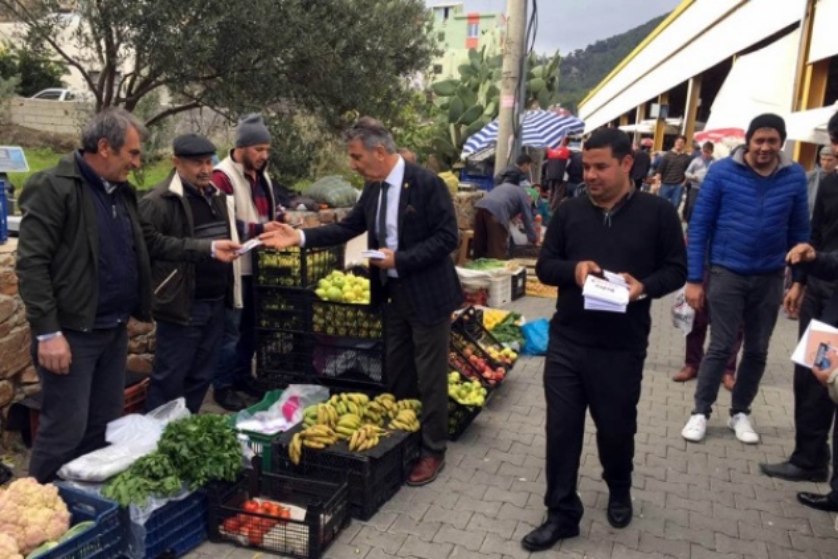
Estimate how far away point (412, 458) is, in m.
4.482
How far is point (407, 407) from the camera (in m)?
4.633
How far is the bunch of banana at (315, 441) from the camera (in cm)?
412.1
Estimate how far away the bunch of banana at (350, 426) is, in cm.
428.9
